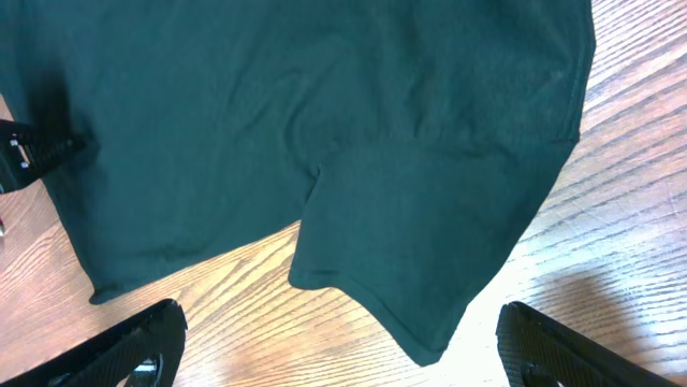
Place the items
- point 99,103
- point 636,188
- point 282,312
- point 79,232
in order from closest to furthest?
point 636,188
point 282,312
point 99,103
point 79,232

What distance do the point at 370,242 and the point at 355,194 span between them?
4.0cm

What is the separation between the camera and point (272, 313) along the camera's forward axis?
0.343 meters

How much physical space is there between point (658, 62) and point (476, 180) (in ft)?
0.361

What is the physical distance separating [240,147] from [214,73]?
69 mm

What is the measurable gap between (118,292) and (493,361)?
1.452 feet

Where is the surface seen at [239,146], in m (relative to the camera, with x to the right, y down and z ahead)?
(-0.089, -0.040, 0.309)

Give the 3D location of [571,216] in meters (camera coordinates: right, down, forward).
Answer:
(0.144, 0.015, 0.216)

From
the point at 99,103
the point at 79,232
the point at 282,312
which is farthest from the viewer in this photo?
the point at 79,232

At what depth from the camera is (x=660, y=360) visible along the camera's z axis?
21.4 centimetres

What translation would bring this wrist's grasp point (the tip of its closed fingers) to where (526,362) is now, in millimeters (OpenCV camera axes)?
(44, 6, -13)

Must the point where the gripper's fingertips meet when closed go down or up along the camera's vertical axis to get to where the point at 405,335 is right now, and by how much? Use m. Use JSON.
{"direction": "down", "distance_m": 0.081}

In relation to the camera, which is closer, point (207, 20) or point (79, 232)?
point (207, 20)

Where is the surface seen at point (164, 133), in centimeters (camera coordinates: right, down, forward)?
(-17.5, -5.8, 34.5)

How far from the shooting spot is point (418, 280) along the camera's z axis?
10.48 inches

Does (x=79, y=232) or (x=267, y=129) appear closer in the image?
(x=267, y=129)

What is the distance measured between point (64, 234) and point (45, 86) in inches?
7.70

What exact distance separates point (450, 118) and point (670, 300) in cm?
16.9

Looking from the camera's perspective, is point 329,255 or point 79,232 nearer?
point 329,255

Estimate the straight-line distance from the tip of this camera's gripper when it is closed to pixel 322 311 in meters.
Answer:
0.233

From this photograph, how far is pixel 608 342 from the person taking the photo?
224mm

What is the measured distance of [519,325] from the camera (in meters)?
0.084

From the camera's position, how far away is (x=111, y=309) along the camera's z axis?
1.530 ft

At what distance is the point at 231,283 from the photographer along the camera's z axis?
358 mm

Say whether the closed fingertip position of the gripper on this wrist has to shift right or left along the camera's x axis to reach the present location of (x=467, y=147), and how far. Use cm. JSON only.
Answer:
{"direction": "right", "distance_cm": 8.4}

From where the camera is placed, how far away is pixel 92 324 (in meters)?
0.496

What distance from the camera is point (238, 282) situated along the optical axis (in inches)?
13.88
